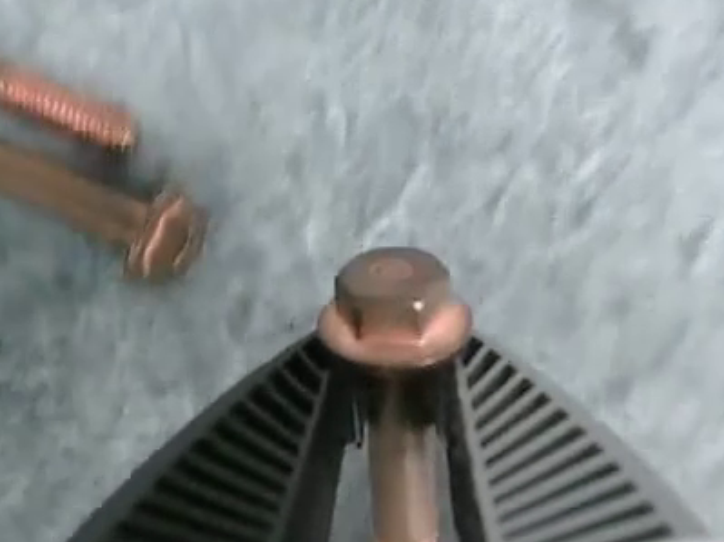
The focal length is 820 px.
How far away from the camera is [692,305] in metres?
0.192

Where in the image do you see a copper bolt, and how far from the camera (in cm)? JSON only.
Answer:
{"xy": [391, 309], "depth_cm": 11.4}

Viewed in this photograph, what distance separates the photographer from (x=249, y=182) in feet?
0.589

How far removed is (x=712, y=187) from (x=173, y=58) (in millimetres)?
130

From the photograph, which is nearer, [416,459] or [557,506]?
[557,506]

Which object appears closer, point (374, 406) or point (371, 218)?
point (374, 406)

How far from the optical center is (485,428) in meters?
0.099

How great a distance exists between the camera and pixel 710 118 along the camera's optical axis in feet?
0.644

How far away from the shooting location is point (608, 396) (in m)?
0.188

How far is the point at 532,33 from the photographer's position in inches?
7.53

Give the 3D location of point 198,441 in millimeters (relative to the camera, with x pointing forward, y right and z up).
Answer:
(103, -20, -20)

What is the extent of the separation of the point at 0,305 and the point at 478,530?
0.120 metres

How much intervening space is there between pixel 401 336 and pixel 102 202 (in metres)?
0.080

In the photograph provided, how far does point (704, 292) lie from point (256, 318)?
4.17 inches

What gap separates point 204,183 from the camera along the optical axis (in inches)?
7.02

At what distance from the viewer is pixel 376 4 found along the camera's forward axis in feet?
0.611

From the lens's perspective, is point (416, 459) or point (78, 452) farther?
point (78, 452)

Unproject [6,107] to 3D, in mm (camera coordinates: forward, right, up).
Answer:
(171, -72, 33)
